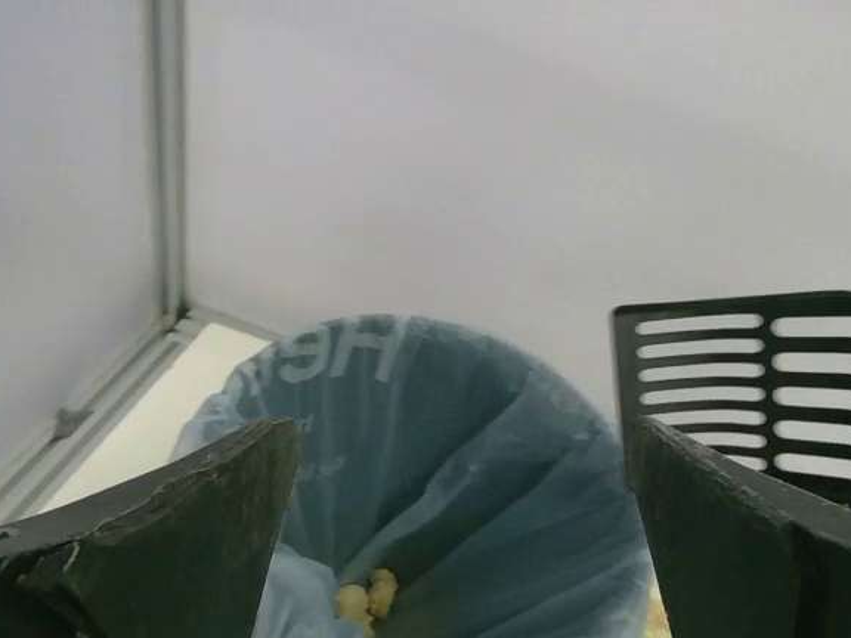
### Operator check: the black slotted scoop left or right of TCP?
Going by the photo, right.

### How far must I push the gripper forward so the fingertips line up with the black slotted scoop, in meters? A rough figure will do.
Around 0.07m to go.

